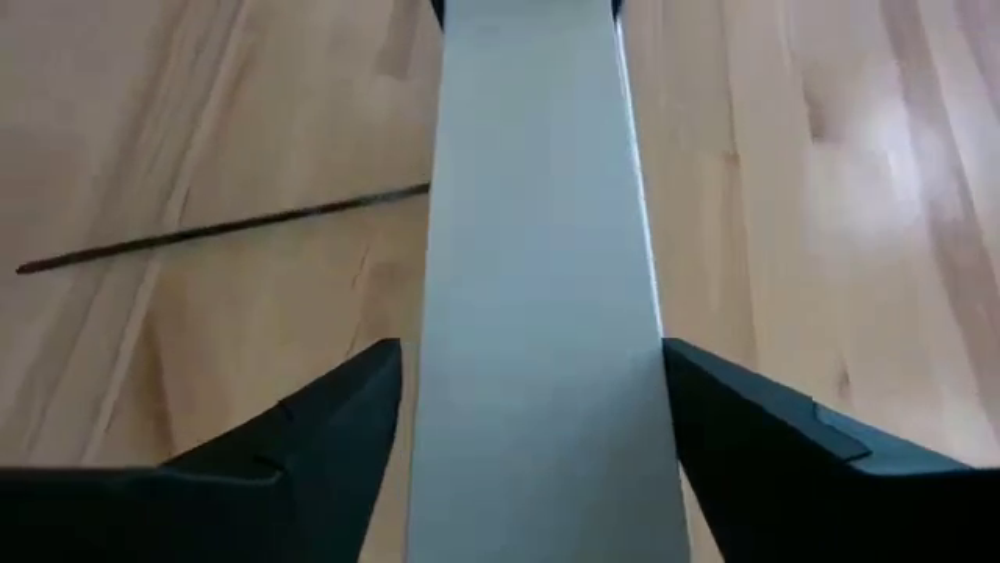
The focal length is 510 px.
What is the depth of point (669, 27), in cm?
30.2
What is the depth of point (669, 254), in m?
0.246
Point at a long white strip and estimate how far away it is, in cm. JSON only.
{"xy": [547, 485], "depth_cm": 8.9}
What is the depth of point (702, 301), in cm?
23.9
